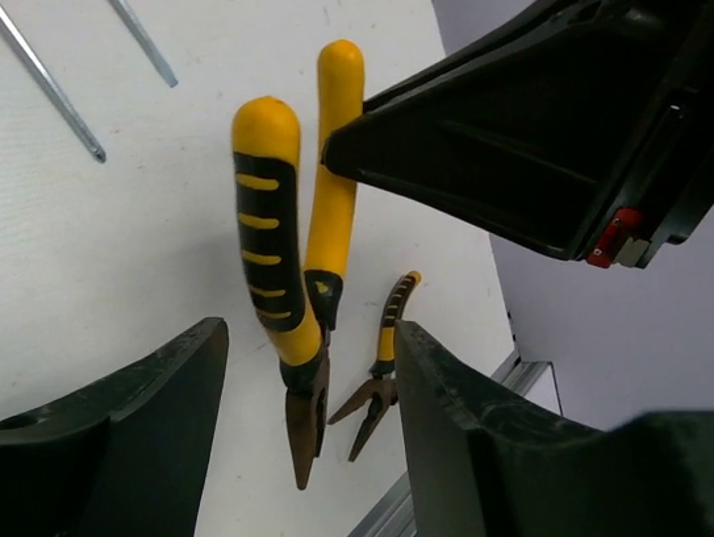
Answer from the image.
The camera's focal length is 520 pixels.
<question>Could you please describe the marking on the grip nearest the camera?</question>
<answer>It has a dark panel crossed by a row of short yellow stripes.</answer>
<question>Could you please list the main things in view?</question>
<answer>Two pliers, two metal rods, black gripper fingers, a white surface</answer>
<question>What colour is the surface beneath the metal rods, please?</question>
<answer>White or light grey</answer>
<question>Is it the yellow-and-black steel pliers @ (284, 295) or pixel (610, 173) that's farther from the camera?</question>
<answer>pixel (610, 173)</answer>
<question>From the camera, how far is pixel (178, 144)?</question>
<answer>Looks like 28.9 cm.</answer>
